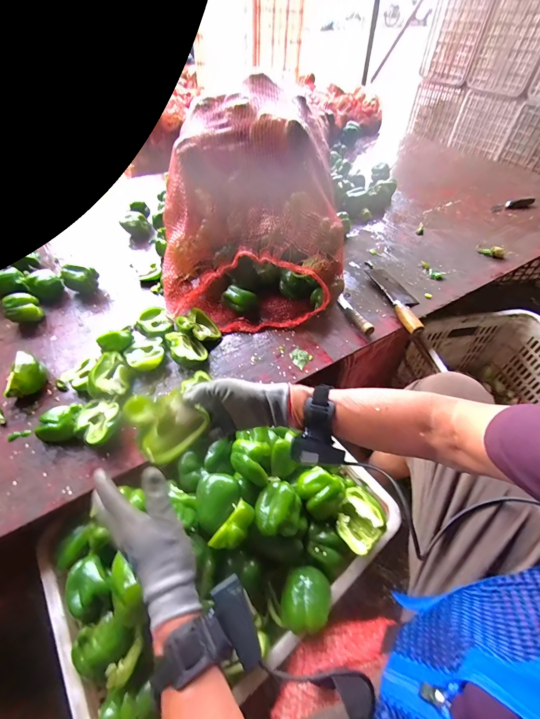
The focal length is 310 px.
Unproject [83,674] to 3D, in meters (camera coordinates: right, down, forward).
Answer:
(-0.244, 0.412, 0.399)

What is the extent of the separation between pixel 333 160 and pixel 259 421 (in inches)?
50.08

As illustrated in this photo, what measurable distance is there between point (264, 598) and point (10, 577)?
2.120ft

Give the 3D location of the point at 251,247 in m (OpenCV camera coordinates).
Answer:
(-0.041, -0.255, 0.696)

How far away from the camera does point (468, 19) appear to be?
5.297ft

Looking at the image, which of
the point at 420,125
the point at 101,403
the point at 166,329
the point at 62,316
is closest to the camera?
the point at 101,403

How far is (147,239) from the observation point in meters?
0.961

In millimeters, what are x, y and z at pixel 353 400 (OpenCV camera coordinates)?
(103, 51, 378)

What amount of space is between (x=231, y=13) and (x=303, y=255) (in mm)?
1406

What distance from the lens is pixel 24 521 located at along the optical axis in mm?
455

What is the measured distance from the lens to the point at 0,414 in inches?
22.39

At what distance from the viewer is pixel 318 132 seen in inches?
31.71

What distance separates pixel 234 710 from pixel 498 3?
2620 millimetres

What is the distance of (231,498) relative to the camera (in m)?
0.475

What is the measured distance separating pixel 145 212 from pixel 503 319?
112.2cm

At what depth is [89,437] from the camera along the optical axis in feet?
1.676

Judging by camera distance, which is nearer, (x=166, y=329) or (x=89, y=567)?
(x=89, y=567)

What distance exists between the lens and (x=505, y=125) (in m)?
1.603

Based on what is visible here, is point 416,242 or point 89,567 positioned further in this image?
point 416,242

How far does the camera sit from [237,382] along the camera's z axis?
408 millimetres

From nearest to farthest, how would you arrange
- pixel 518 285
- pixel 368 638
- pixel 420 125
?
1. pixel 368 638
2. pixel 518 285
3. pixel 420 125

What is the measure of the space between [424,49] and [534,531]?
2.678 m

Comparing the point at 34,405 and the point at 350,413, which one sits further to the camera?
the point at 34,405
